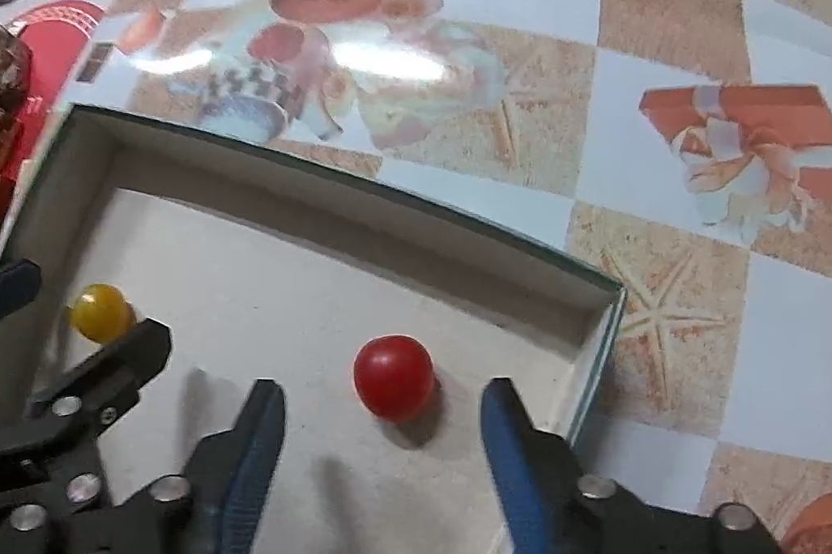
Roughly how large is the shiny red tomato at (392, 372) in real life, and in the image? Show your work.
Real size ~ 2.5 cm
Endpoints: (381, 336), (409, 422)
Size in the image = sqrt((409 - 381)**2 + (422 - 336)**2) = 90 px
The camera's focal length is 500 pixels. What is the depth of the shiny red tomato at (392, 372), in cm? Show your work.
Depth = focal length * real size / size in the image = 500 * 2.5 / 90 = 13.9 cm
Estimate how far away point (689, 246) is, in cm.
13.9
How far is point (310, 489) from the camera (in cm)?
14.4
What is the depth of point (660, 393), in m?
0.131
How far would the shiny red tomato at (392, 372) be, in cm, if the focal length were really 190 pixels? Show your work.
Depth = focal length * real size / size in the image = 190 * 2.5 / 90 = 5.3 cm
